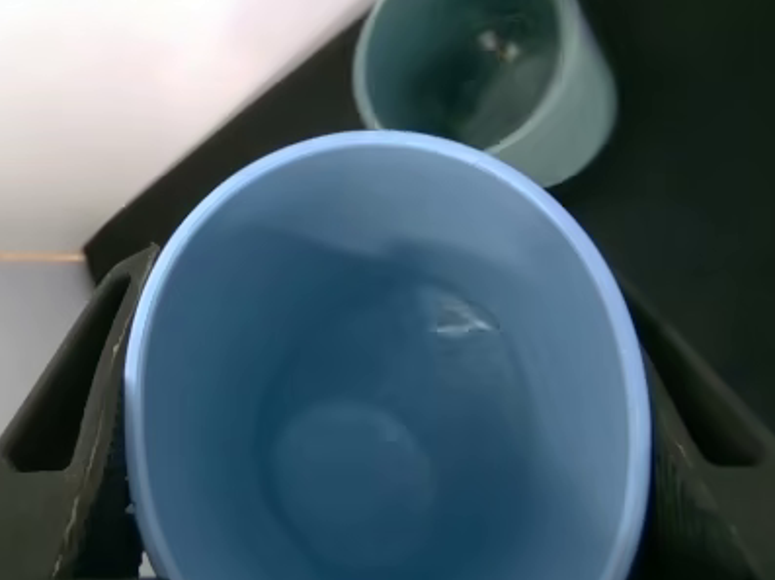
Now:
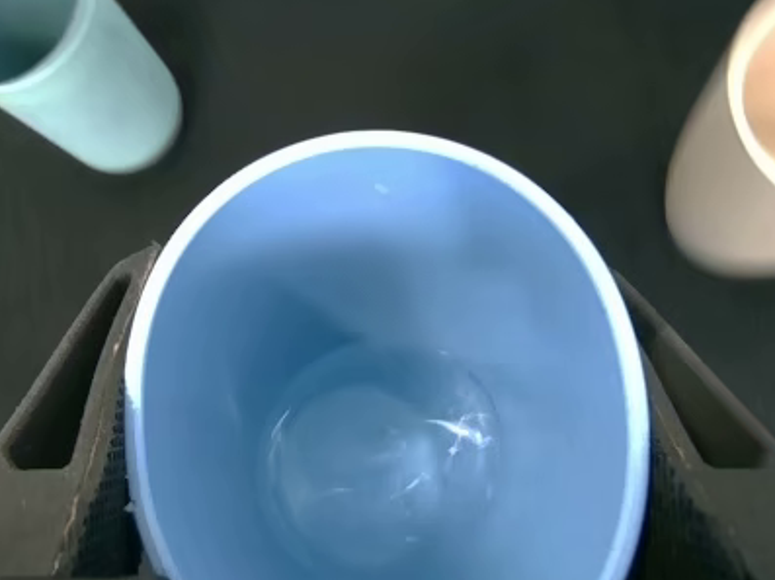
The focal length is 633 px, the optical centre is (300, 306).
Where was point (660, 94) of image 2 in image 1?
out of view
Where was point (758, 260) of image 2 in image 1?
out of view
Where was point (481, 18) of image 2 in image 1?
out of view
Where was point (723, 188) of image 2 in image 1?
out of view
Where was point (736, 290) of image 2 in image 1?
out of view
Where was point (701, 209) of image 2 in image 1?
out of view
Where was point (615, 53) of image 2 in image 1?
out of view
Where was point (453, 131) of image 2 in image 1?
out of view
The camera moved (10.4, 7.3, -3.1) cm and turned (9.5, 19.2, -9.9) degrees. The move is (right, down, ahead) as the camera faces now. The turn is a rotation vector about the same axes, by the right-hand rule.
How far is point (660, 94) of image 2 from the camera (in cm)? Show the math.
Same point in image 1: out of view, so can't triangulate
Depth by eye ~ 27.7 cm
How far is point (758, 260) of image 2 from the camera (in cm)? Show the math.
Same point in image 1: out of view, so can't triangulate
Depth by eye ~ 22.7 cm
